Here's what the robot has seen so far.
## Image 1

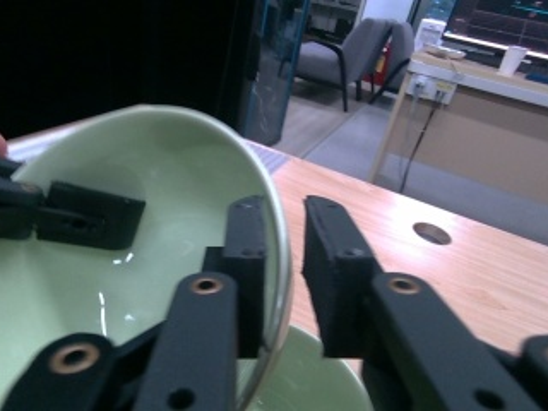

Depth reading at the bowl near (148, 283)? Approximately 15.9cm.
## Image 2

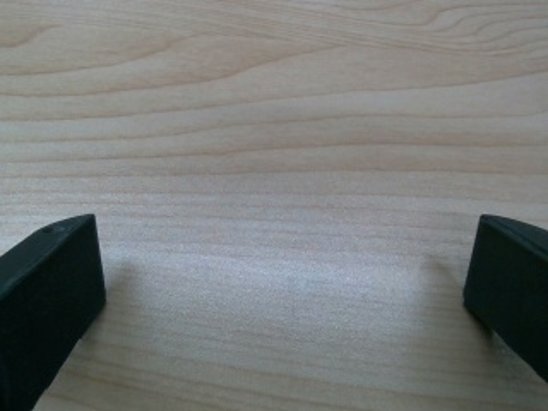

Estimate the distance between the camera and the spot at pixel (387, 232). Approximately 10.7cm.
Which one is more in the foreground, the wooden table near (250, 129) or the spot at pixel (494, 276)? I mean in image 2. The spot at pixel (494, 276).
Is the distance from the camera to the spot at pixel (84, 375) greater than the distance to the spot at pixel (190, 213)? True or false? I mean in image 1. False.
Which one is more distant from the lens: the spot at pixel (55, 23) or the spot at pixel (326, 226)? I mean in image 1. The spot at pixel (55, 23).
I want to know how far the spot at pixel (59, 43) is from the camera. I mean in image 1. Approximately 118.2cm.
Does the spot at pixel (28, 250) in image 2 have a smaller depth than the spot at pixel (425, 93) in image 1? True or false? True.
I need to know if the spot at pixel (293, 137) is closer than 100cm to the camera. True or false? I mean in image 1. False.
